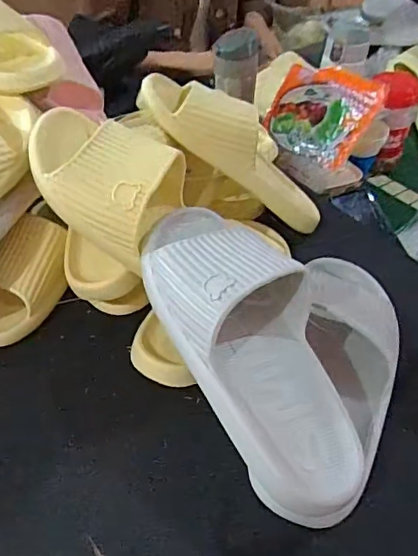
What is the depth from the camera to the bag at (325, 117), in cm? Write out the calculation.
Edges: (277, 91), (366, 131)
Real span parallel to the image plane ~ 14.3 cm
Span in pixels = sqrt((366 - 277)**2 + (131 - 91)**2) = 98 px
Focal length ~ 510 px
Distance = focal length * real span / span in pixels = 510 * 14.3 / 98 = 74.4 cm
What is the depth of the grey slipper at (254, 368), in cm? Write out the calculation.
Edges: (179, 209), (349, 514)
Real span parallel to the image plane ~ 27.3 cm
Span in pixels = sqrt((349 - 179)**2 + (514 - 209)**2) = 349 px
Distance = focal length * real span / span in pixels = 510 * 27.3 / 349 = 39.9 cm
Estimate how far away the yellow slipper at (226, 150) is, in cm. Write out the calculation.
Edges: (141, 85), (319, 216)
Real span parallel to the image plane ~ 23.9 cm
Span in pixels = sqrt((319 - 141)**2 + (216 - 85)**2) = 221 px
Distance = focal length * real span / span in pixels = 510 * 23.9 / 221 = 55.2 cm
